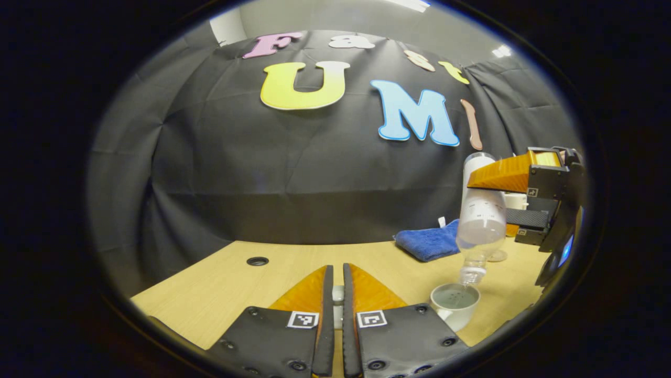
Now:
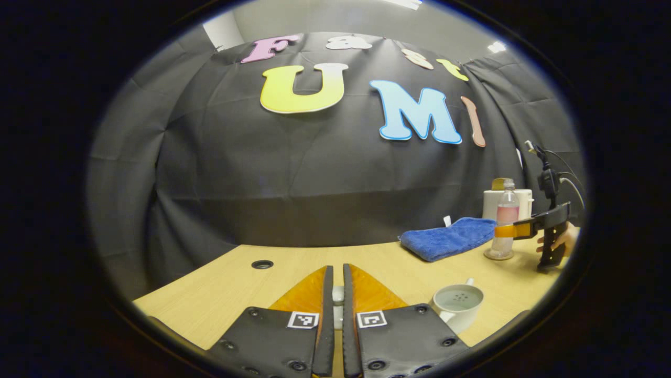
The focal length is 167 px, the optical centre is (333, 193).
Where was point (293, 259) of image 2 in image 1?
[288, 256]
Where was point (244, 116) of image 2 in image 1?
[243, 111]
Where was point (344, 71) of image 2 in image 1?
[345, 70]
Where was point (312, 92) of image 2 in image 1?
[312, 90]
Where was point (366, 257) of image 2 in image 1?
[361, 256]
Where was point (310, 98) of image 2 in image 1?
[310, 96]
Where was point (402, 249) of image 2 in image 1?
[397, 248]
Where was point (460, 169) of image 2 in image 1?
[456, 171]
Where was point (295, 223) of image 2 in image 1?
[291, 220]
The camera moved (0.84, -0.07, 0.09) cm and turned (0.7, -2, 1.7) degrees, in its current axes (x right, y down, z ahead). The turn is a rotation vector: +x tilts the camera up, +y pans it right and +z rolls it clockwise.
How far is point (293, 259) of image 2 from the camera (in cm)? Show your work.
In image 1: (288, 256)
Lens distortion: too large to triangulate
Depth by eye ≈ 42.3 cm
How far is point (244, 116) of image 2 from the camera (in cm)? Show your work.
In image 1: (243, 111)
Lens distortion: too large to triangulate
Depth by eye ≈ 49.2 cm
